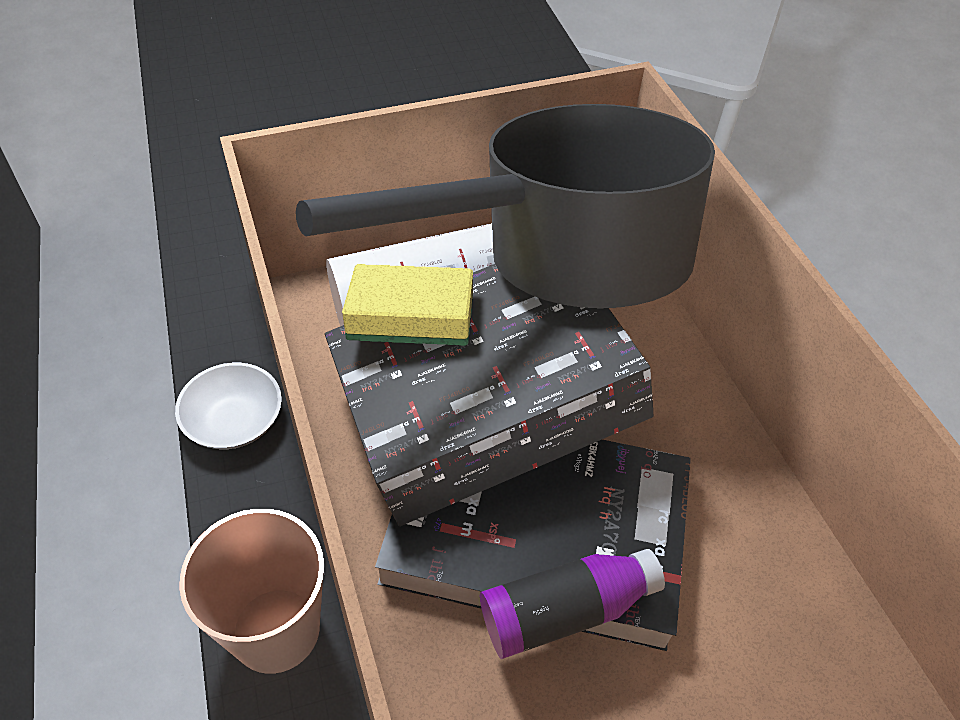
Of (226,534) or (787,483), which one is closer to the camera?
(226,534)

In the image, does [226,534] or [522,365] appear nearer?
[226,534]

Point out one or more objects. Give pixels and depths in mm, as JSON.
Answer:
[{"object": "bowl", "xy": [228, 405], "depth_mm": 747}, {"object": "box", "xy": [489, 396], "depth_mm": 631}]

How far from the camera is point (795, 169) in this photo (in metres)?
2.059

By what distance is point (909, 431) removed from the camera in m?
0.580

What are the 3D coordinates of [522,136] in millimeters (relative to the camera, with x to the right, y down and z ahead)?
(35, -185, 706)

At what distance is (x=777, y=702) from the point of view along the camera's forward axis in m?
0.610

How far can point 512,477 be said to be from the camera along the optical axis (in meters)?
0.654

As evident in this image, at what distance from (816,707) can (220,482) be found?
1.598ft

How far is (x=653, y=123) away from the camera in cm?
70.5

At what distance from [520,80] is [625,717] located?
0.766 m

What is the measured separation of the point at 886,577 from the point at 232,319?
0.603 m

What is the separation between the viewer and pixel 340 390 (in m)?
0.763

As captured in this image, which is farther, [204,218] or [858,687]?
[204,218]

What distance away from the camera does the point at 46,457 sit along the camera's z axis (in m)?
1.492

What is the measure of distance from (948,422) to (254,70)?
1.376m

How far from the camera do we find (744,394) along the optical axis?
773 millimetres

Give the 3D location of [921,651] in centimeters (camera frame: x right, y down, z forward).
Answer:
(32.3, 21.3, 62.5)
